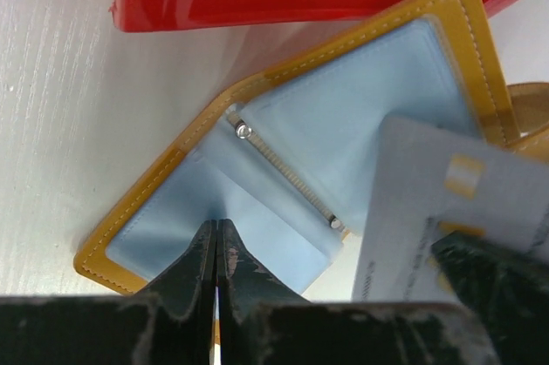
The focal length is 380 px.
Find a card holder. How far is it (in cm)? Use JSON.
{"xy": [268, 164], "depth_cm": 14.3}
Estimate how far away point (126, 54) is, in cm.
11.5
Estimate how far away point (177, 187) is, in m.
0.139
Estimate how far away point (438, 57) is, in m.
0.102
